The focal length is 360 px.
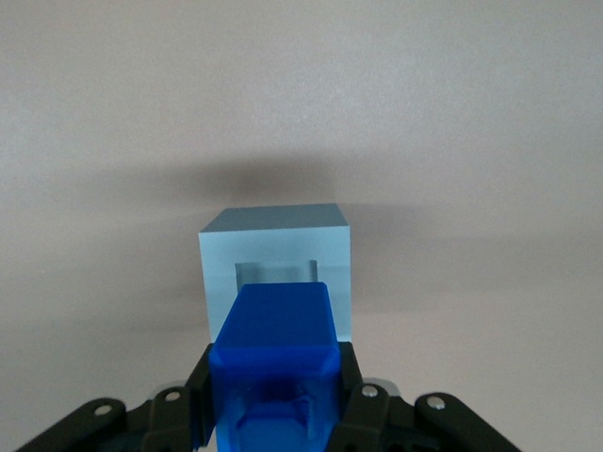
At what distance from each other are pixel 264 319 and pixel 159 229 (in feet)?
0.587

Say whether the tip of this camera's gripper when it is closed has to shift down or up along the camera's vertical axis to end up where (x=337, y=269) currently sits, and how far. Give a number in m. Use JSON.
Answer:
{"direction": "up", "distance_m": 0.027}

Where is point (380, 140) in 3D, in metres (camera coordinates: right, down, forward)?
(0.058, -0.066, 0.281)

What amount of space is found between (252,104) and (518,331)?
0.986ft

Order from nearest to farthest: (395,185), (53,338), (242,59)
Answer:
(242,59) < (395,185) < (53,338)

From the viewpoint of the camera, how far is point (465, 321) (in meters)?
0.319

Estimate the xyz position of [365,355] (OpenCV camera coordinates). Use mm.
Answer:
(53, 116, 325)

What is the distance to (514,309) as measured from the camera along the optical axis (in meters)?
0.317

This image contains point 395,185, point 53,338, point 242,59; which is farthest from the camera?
point 53,338

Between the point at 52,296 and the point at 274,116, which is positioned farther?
the point at 52,296

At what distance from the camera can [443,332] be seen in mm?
321

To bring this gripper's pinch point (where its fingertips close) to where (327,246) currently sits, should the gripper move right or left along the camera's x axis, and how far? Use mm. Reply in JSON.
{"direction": "right", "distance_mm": 23}

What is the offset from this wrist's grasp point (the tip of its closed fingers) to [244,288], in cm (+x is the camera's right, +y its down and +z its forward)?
(-2.2, -2.2, 3.1)

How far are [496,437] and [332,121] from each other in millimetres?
232

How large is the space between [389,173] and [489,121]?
0.086m

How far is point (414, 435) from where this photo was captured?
96mm

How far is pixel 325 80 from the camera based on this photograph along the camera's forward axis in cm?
27.0

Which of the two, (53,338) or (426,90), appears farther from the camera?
(53,338)

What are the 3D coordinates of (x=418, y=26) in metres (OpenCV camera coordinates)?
(0.082, -0.145, 0.262)

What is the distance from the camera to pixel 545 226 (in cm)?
29.9

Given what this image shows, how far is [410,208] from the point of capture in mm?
294

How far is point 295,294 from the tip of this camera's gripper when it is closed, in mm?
30

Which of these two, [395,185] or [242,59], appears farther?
[395,185]

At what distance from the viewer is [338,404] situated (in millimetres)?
128

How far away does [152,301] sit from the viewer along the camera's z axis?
310mm

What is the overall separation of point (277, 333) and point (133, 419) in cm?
5.6

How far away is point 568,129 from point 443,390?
247 millimetres
